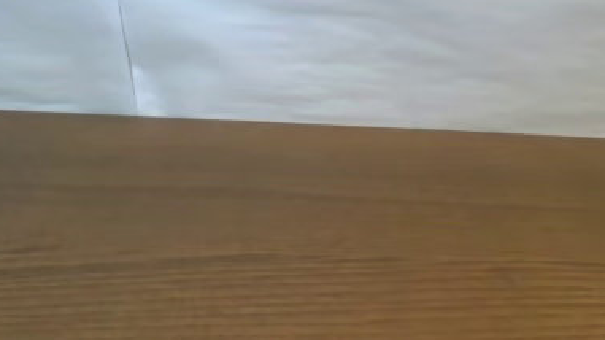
<question>Estimate the distance between the camera and point [358, 145].</question>
<answer>0.589 m.</answer>
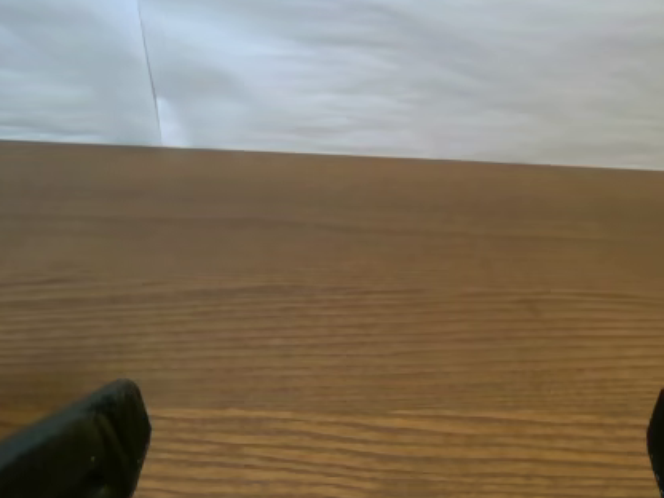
<question>Estimate the distance between the camera and point [532, 323].</question>
<answer>0.375 m.</answer>
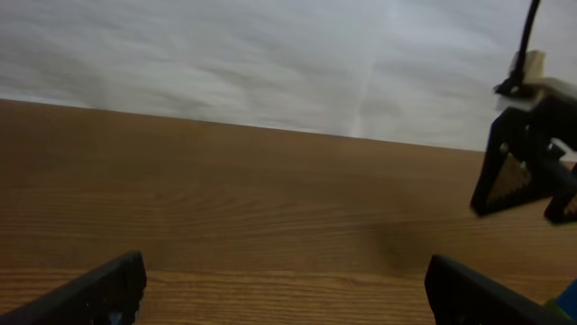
<question>Estimate the distance between the camera and point [573, 106].</question>
<answer>0.203 m.</answer>
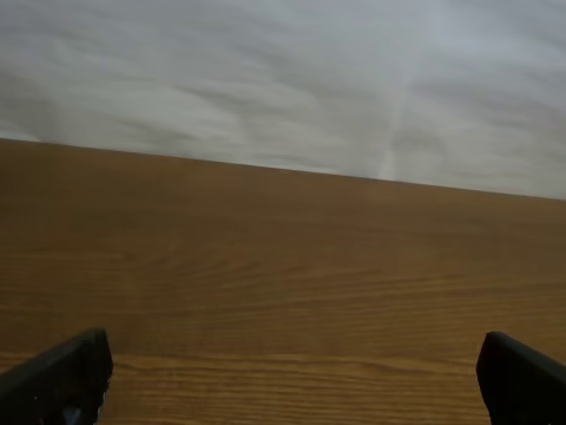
<question>Estimate the distance between the camera and point [449, 370].</question>
<answer>0.325 m.</answer>
